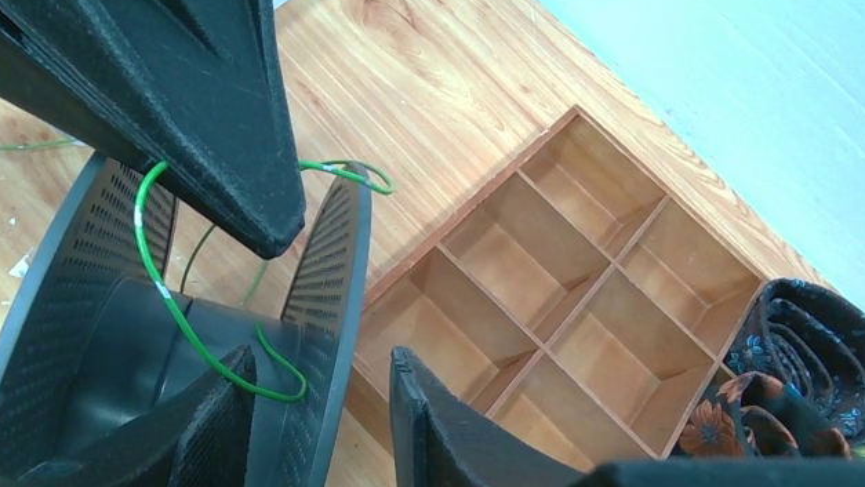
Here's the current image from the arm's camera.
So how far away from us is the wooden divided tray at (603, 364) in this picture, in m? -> 0.39 m
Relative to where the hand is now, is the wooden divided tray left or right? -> right
